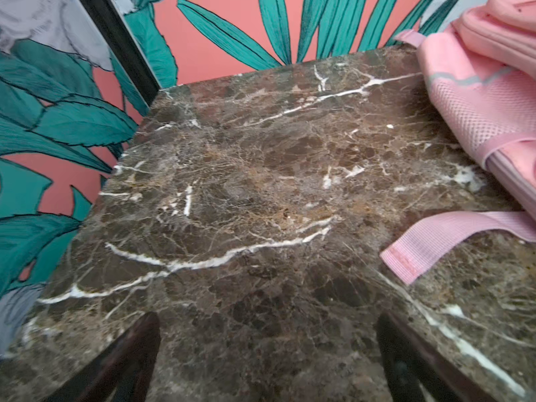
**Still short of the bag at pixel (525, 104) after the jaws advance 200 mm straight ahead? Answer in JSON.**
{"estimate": false}

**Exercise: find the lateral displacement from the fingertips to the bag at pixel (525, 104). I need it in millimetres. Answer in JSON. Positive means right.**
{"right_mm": 211}

